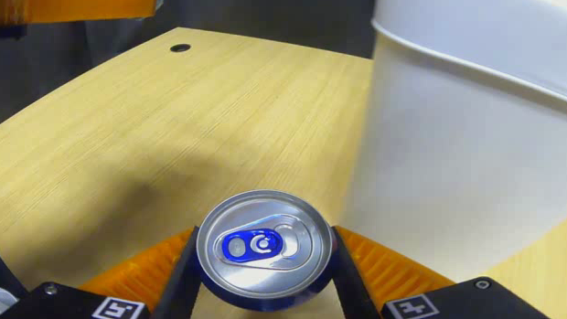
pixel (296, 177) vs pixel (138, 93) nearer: Pixel (296, 177).
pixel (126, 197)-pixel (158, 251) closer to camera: Pixel (158, 251).
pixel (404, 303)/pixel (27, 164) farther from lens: Pixel (27, 164).
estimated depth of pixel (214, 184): 31.1 cm.
